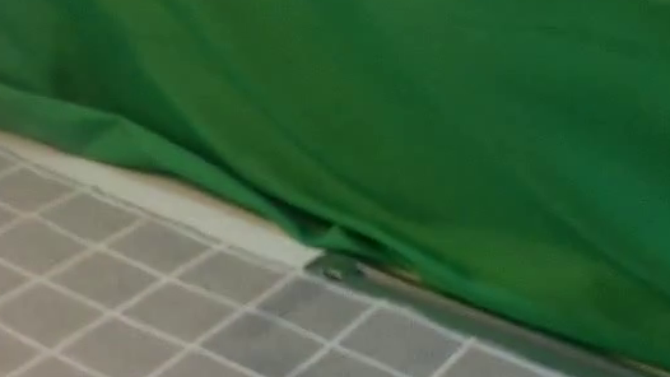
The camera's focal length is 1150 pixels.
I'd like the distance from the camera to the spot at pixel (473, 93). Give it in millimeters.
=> 509 millimeters.
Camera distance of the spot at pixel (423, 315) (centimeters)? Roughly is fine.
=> 52 centimeters.
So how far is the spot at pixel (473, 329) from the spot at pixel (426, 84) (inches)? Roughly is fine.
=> 4 inches.
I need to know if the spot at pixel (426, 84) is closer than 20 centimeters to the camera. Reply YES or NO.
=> NO.
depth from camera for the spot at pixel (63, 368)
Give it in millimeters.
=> 485 millimeters.
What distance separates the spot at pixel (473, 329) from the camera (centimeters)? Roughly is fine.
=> 52 centimeters.
